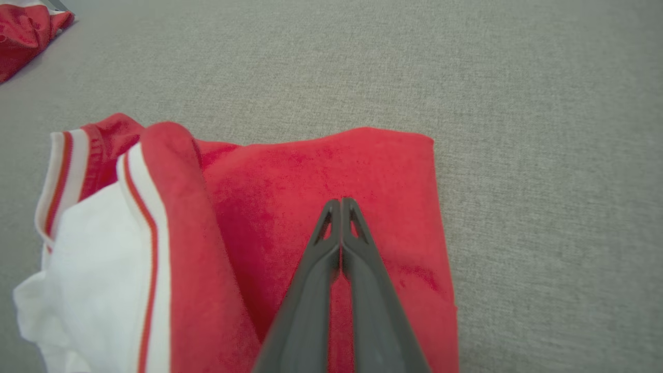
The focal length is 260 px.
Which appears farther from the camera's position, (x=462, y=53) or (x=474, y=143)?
(x=462, y=53)

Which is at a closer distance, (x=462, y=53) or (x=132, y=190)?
(x=132, y=190)

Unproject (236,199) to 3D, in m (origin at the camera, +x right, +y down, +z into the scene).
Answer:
(-0.051, 0.007, 0.139)

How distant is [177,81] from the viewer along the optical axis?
0.738 feet

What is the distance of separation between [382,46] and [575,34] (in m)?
0.143

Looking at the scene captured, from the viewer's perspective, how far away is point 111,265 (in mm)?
95

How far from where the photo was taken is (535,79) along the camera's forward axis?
0.166 metres

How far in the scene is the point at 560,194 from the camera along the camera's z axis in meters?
0.132

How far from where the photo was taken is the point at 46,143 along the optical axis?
0.223 m

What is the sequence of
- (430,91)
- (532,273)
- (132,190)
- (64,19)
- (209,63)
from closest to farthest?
(132,190) → (532,273) → (430,91) → (209,63) → (64,19)

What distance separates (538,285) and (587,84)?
0.139 m

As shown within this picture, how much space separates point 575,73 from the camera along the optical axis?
16.4 cm

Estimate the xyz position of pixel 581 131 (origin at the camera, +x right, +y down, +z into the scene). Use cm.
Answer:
(14.7, -3.2, 14.6)

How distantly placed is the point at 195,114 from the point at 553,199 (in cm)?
24.3

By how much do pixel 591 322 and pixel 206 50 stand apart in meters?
0.328

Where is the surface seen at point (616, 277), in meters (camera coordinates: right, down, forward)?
(0.133, 0.043, 0.113)

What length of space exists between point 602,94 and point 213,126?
26.3cm

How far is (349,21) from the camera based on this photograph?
225 millimetres

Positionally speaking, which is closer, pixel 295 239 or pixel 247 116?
pixel 295 239

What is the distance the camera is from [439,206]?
14.0 cm

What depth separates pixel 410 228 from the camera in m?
0.121

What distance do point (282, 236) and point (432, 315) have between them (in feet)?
0.252

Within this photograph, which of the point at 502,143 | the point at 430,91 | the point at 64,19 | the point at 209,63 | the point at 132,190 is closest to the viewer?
the point at 132,190
